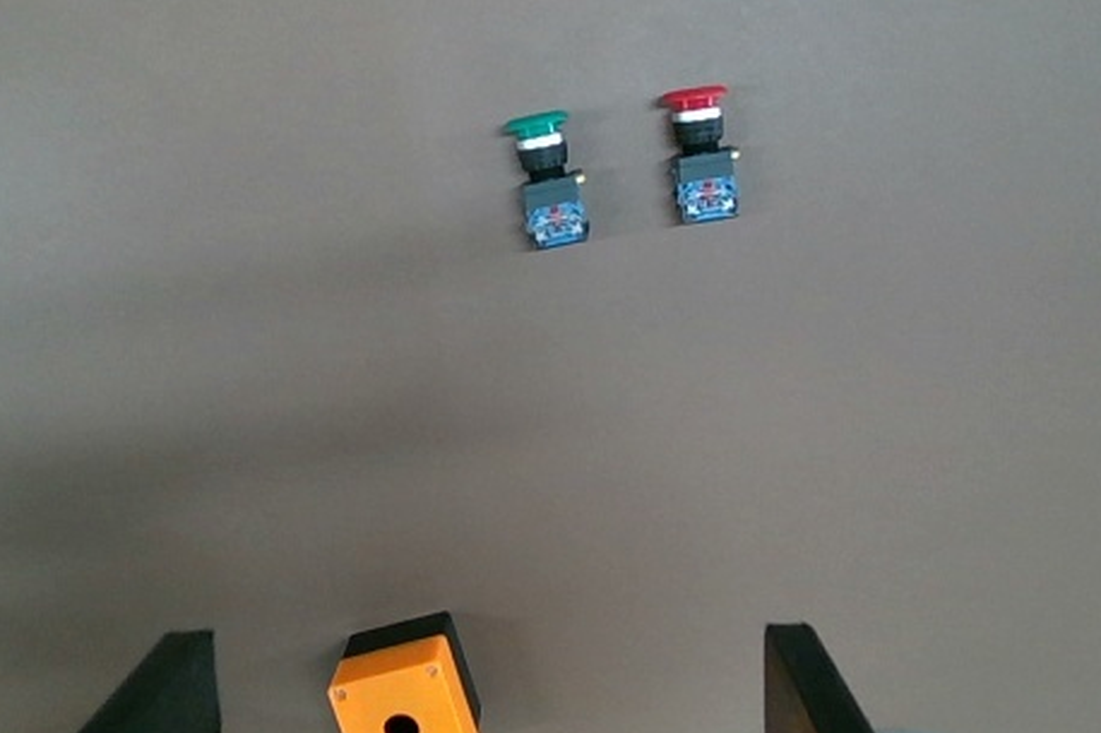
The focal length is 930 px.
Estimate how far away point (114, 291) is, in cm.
59.0
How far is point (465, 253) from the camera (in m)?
0.584
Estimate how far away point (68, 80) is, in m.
0.566
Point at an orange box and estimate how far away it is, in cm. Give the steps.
Position in the image: (407, 700)
Opposite edges: (338, 725), (472, 686)
Span in the image = √((472 - 338)² + (725 - 686)²) = 140 px
Physical span ≈ 8.7 cm
Depth = focal length · physical span / span in the image = 930 · 8.7 / 140 = 57.8 cm
